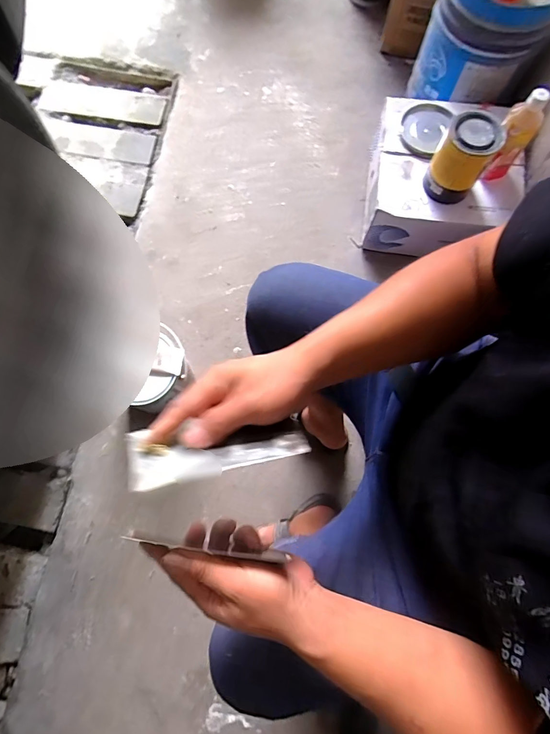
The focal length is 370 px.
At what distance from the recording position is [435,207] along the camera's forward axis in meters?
0.860

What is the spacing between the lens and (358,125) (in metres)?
1.128

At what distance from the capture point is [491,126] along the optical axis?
744 mm

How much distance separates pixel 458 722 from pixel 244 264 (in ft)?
3.035

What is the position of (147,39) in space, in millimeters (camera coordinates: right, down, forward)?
(-399, -1024, 1170)

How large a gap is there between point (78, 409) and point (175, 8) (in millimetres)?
1309

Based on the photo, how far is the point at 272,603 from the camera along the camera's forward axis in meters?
0.285

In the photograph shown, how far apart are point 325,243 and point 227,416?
84.6 centimetres

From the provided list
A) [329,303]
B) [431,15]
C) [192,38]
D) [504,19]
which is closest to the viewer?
[329,303]

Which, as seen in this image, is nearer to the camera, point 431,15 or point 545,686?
point 545,686

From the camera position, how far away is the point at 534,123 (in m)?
0.746

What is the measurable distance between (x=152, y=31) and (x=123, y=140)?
417 millimetres

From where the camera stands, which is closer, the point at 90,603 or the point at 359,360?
the point at 359,360

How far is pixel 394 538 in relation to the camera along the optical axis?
42.0cm

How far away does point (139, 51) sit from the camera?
3.856 ft

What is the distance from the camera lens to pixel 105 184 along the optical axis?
1.055 meters

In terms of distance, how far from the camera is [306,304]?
1.618ft

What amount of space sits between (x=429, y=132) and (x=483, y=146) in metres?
0.215

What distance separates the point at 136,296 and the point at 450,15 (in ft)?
3.283

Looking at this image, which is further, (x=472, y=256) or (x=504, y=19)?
(x=504, y=19)

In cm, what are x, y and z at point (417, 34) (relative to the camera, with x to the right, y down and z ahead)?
(40.7, -95.0, 106.6)

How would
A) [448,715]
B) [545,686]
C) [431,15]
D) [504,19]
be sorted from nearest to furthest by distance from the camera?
1. [545,686]
2. [448,715]
3. [504,19]
4. [431,15]

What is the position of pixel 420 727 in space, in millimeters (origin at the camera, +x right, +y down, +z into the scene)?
(107, 265, 276)
